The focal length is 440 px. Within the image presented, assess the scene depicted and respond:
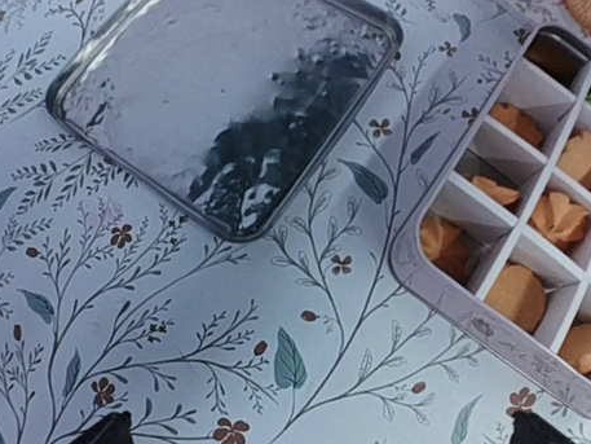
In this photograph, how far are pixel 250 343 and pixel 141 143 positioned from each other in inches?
5.36

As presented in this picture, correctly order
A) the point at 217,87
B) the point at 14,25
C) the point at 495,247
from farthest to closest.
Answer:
1. the point at 14,25
2. the point at 217,87
3. the point at 495,247

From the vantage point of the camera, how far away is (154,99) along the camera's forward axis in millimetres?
265

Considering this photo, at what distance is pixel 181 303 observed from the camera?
9.22 inches

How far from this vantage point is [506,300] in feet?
0.684

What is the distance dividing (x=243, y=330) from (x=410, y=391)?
0.095 m

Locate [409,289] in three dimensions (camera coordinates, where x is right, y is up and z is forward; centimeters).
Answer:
(6.2, -3.7, 23.4)

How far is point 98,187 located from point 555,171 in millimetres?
260

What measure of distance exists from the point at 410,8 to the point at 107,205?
24.5 centimetres

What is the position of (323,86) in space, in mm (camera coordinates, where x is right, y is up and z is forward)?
(17, 84, 265)

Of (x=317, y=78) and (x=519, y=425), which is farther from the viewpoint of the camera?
(x=317, y=78)

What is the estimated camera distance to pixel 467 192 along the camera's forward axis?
0.196 meters

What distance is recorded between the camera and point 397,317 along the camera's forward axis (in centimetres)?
23.0

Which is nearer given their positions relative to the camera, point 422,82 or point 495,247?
point 495,247

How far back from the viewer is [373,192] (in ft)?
0.818

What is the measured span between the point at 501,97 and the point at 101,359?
0.288 m

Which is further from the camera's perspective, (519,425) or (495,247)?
(495,247)

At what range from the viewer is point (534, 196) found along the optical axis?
19.4cm

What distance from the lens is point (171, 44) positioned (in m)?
0.277

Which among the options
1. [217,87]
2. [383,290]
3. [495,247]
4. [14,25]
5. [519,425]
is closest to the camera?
[519,425]

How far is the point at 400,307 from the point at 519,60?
6.07 inches

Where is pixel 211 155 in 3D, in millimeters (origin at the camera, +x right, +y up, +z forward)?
(-49, 39, 254)

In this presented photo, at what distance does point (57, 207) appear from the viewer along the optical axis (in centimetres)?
25.0
